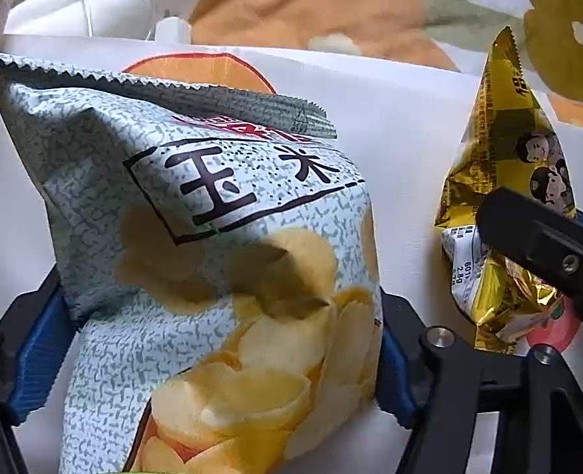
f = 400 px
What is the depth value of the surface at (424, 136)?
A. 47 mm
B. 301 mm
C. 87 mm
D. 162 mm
D
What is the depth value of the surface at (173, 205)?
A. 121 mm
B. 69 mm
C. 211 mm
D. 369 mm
B
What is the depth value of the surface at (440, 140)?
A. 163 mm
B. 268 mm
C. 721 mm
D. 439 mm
A
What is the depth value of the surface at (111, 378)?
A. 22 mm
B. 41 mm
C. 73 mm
C
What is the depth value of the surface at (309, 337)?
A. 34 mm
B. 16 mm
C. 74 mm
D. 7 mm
C
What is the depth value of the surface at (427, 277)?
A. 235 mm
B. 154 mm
B
